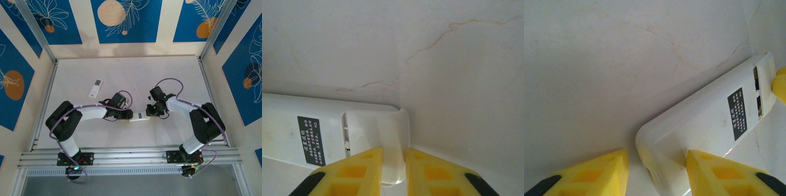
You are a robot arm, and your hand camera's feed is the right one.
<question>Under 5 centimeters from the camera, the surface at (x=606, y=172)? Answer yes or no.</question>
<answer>No</answer>
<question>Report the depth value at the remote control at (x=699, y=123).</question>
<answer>9.9 centimeters</answer>
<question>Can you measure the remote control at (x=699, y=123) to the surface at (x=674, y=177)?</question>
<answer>3.5 centimeters</answer>
